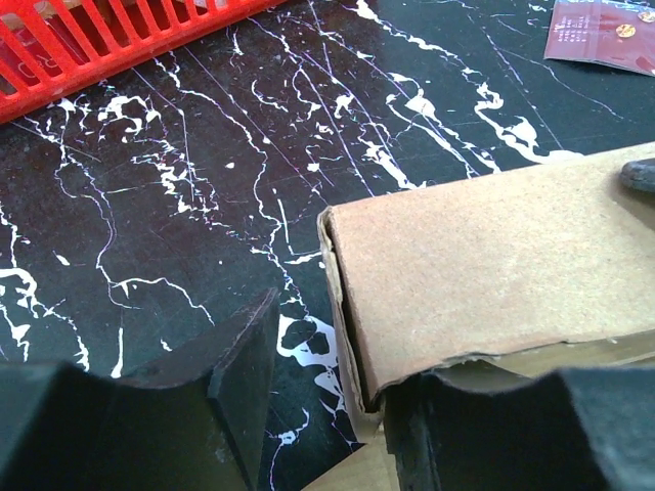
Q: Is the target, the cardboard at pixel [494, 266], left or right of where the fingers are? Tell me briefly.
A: Easy: right.
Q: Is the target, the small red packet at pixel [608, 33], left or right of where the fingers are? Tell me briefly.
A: Easy: right.
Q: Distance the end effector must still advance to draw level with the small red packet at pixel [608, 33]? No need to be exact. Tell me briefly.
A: 20 cm ahead.
